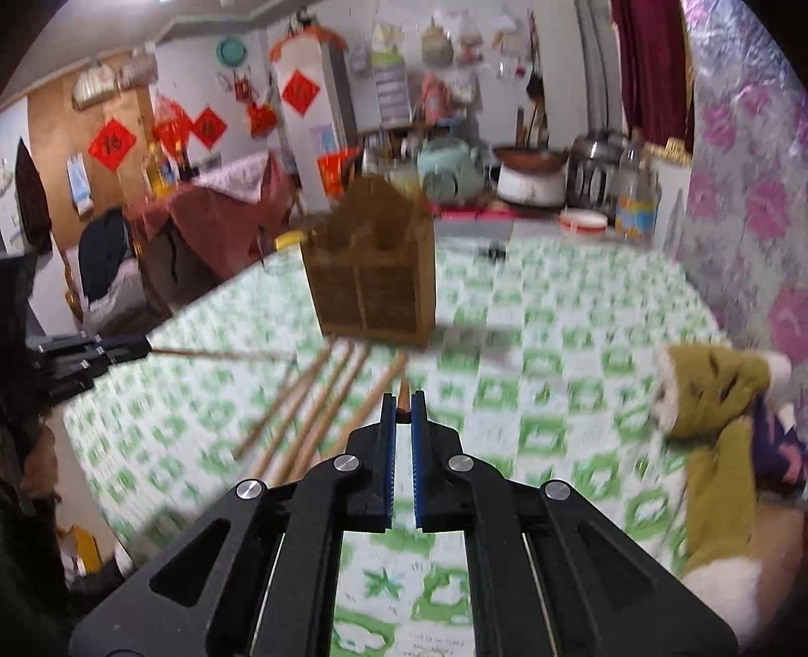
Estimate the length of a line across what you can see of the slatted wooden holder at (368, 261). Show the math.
Actual size ≈ 19.6 cm
Opposite edges: (367, 176), (369, 338)
Size in the image = √((369 - 367)² + (338 - 176)²) = 162 px
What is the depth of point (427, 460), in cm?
8.1
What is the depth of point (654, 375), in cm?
26.1
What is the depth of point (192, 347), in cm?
41.0
